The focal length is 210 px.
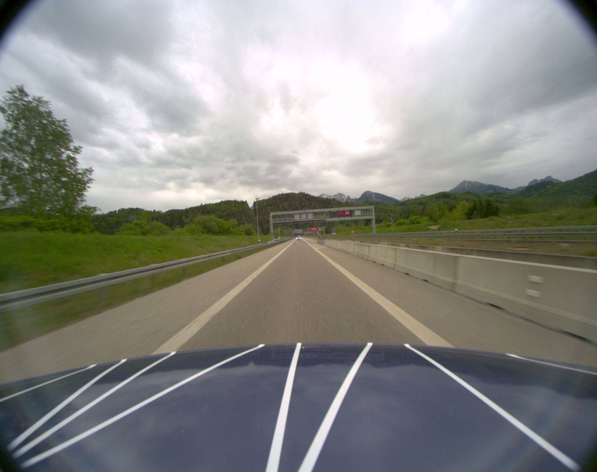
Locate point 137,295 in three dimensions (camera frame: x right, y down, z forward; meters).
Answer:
(-4.89, 1.71, 6.32)

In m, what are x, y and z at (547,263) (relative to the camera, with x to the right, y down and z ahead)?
(6.16, 0.61, 5.21)

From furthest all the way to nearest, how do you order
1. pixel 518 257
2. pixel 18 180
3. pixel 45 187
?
pixel 45 187
pixel 18 180
pixel 518 257

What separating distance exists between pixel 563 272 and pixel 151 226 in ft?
106

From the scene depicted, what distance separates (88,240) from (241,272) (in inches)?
401

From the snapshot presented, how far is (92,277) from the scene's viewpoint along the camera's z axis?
9.09m

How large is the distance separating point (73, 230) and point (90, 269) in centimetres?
981

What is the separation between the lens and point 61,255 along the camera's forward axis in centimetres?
978

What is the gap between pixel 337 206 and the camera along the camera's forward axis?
61.3m

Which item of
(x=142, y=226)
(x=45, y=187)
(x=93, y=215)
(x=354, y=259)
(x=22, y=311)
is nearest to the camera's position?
(x=22, y=311)

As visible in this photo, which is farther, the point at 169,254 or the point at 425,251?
the point at 169,254

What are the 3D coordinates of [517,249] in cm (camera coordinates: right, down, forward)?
(747, 38, 719)

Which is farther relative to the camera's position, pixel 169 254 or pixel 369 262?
pixel 169 254

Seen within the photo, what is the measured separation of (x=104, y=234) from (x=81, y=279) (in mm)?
7146

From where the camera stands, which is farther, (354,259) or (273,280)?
(354,259)

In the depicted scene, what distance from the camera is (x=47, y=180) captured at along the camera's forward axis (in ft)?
55.2

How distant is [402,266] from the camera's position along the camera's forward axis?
7.98 metres

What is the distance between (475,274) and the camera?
453 centimetres

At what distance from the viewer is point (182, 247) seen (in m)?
19.0

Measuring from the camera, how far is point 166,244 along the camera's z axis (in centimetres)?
1740

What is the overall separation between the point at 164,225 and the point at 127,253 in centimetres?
1566

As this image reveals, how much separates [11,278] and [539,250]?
55.3 ft

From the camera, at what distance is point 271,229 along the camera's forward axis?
61.0 meters
